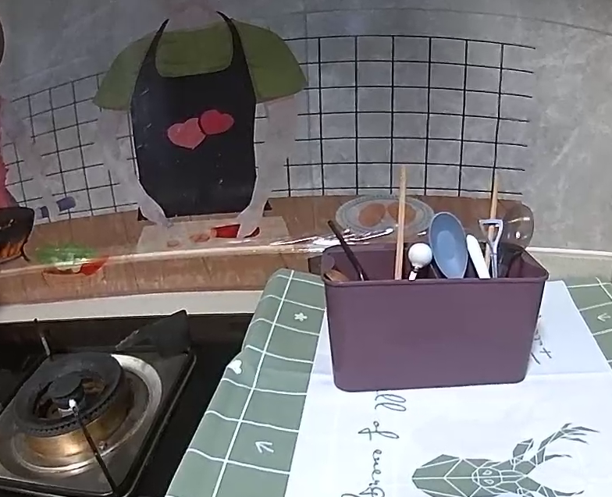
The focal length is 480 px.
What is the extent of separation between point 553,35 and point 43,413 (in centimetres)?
64.9

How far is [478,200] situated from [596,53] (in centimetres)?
24.1

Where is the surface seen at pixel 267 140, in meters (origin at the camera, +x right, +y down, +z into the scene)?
(-0.047, -0.130, 0.563)

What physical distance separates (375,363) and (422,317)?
0.059m

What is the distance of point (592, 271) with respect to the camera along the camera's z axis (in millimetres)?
540

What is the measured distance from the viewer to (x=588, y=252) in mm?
544

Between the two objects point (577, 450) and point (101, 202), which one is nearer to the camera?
point (577, 450)

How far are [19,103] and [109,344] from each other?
1.252ft

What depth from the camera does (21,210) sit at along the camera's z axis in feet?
2.101

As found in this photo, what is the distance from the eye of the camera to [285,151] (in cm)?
56.6

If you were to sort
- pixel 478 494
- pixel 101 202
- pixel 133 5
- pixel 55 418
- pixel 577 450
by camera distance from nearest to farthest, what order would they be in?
pixel 478 494, pixel 577 450, pixel 55 418, pixel 133 5, pixel 101 202

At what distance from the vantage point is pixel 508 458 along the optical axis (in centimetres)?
31.1

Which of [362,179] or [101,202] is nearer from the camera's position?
[362,179]

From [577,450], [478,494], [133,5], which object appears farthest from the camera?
[133,5]

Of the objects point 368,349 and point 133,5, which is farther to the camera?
point 133,5

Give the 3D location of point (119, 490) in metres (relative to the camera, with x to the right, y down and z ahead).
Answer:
(-0.143, 0.167, 0.302)

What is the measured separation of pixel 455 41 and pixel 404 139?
0.429 feet

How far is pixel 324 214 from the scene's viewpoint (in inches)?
23.11

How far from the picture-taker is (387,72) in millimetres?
516

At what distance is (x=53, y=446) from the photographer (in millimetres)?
339

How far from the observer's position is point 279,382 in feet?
1.390

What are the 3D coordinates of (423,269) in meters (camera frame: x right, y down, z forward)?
(0.105, 0.018, 0.423)

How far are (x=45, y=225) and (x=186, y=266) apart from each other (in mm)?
241
